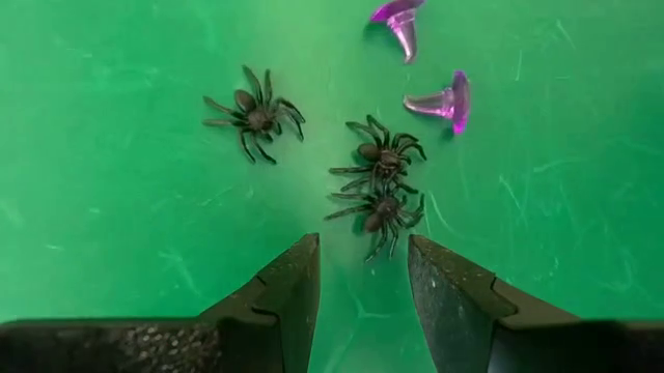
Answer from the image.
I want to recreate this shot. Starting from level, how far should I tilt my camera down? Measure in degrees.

About 77 deg.

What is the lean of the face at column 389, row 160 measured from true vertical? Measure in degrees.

About 88 deg.

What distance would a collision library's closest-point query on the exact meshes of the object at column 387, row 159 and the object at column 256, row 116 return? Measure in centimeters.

About 1.4 cm.

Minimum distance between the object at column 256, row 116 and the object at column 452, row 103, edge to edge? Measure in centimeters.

About 3.9 cm.

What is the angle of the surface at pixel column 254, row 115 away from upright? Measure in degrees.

About 87 deg.

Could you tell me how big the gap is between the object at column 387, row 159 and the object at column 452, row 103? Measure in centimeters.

About 0.9 cm.

